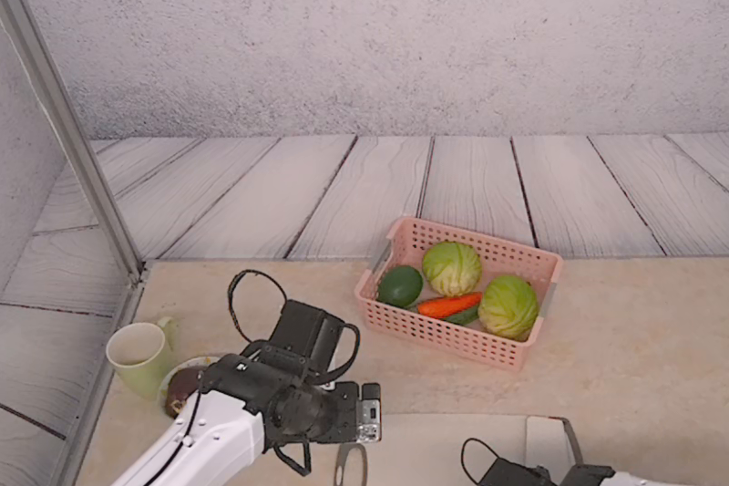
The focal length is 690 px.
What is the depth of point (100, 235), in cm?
118.3
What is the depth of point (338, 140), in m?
1.087
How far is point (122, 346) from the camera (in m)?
0.998
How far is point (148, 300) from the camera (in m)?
1.203
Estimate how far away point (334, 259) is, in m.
1.267
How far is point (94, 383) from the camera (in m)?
1.130
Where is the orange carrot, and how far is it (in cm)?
(437, 309), 112.9 cm
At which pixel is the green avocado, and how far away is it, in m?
(399, 284), 1.144 m
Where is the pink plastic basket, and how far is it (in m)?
(410, 239), 1.221 m
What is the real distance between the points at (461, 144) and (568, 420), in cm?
45.9
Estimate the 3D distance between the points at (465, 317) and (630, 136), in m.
0.386
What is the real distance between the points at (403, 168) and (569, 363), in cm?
41.4
